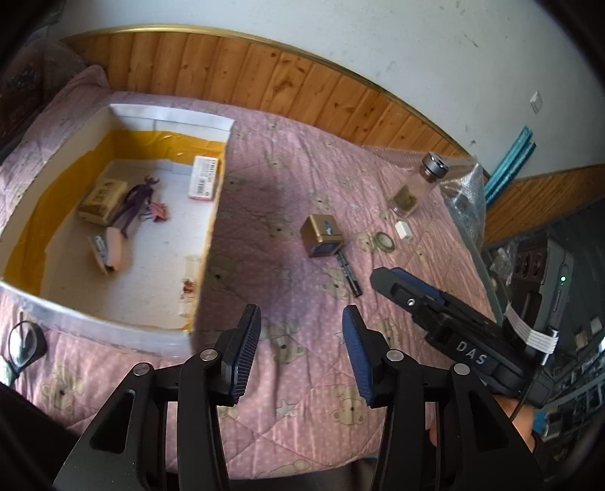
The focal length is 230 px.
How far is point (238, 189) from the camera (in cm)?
39.4
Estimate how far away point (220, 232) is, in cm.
32.7
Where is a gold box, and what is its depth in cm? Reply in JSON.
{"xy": [320, 232], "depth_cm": 34.4}
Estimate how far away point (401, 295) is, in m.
0.147
